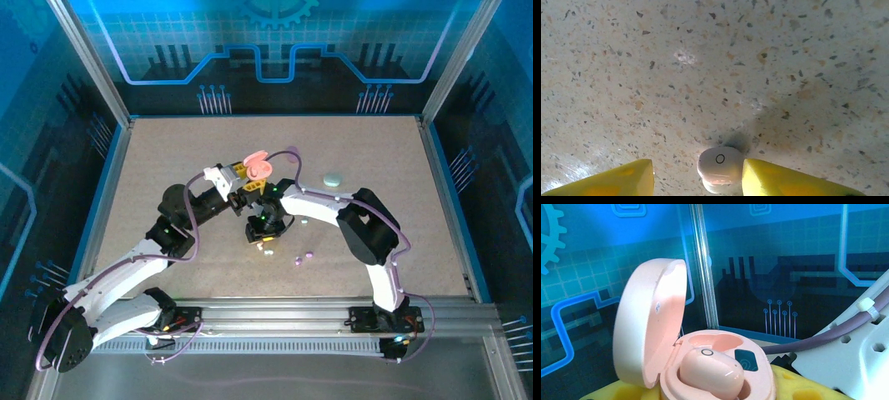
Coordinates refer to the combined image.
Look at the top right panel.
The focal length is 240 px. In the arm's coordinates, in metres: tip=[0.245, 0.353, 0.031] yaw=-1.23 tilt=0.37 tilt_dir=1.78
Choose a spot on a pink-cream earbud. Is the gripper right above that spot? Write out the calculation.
Pink-cream earbud: pixel (719, 168)
Going straight down, the gripper lands at: (707, 151)
Offset right in the image: about 0.007 m
Offset up in the image: about -0.004 m
Image right, in the arm's axes = (cos(yaw), sin(yaw)) = (cos(-1.23), sin(-1.23)) = (0.334, -0.942)
Image up, in the arm's axes = (-sin(yaw), cos(yaw)) = (0.942, 0.334)
Move = offset right * image right + offset up * image up = 0.007 * (0.334, -0.942) + (-0.004) * (0.942, 0.334) = (-0.001, -0.008) m
Target = tip + move = (0.245, 0.353) + (-0.001, -0.008) = (0.244, 0.345) m
Distance to move = sqrt((-0.001)^2 + (-0.008)^2) = 0.008 m
Lined up (within 0.02 m)? 0.008 < 0.02, so yes
